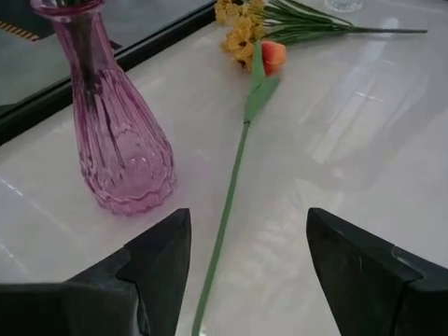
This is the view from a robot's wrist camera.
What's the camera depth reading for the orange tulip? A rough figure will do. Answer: 34 centimeters
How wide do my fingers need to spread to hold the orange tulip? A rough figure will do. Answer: 3 centimeters
